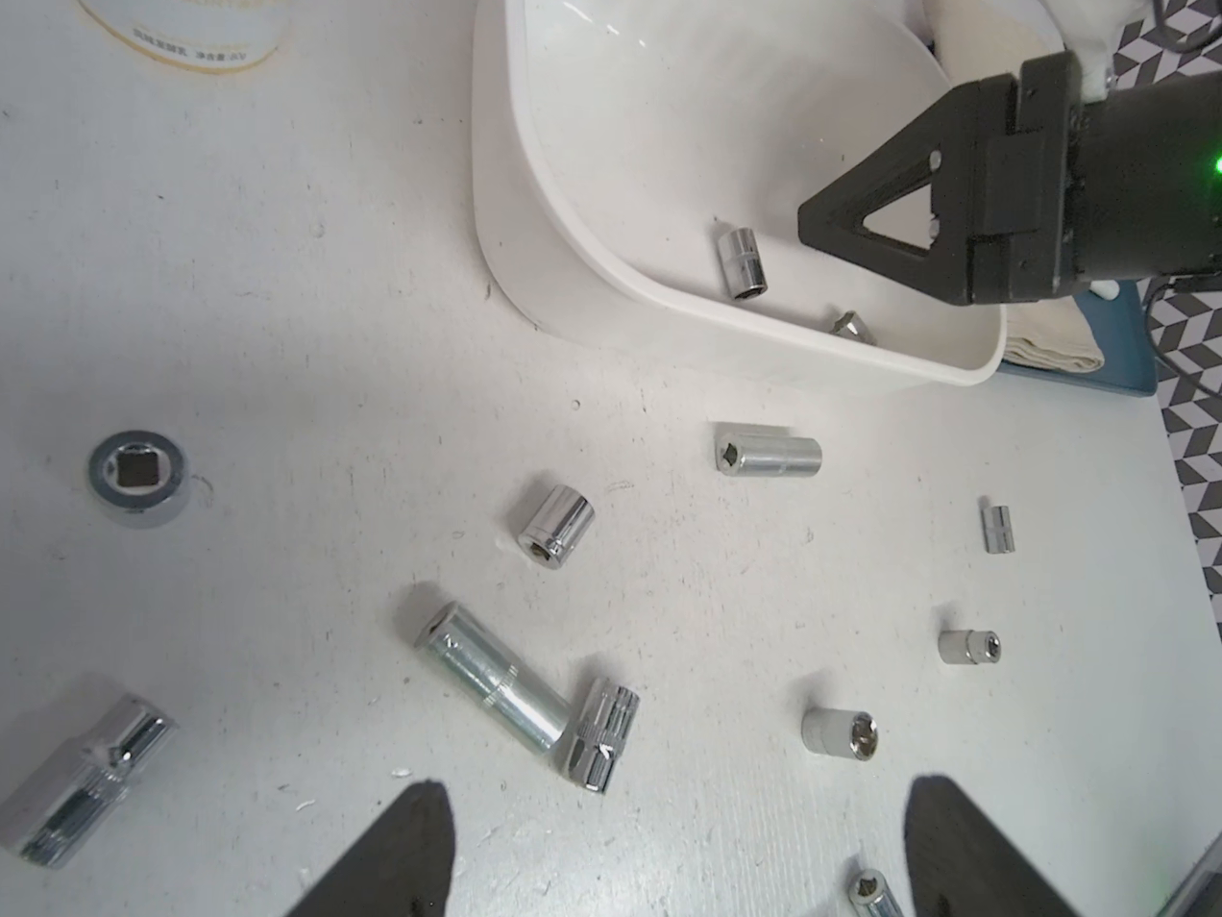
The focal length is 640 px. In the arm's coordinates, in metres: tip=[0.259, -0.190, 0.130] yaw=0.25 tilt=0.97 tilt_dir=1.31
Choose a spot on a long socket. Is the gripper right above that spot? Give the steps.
Long socket: at (496, 682)
Where the gripper would land: (400, 722)
Gap right in the picture ≈ 0.020 m
Gap up in the picture ≈ 0.010 m
Picture right, in the arm's axes = (cos(yaw), sin(yaw)) = (cos(0.25), sin(0.25)) = (0.969, 0.247)
Picture up, in the arm's axes = (-sin(yaw), cos(yaw)) = (-0.247, 0.969)
Move = gap right · picture right + gap up · picture up = 0.020 · (0.969, 0.247) + 0.010 · (-0.247, 0.969) = (0.017, 0.015) m
New position = tip + move = (0.259, -0.190) + (0.017, 0.015) = (0.276, -0.175) m
Distance to move = √(0.017² + 0.015²) = 0.023 m
Lined up (within 0.02 m)? 0.023 ≥ 0.02, so no
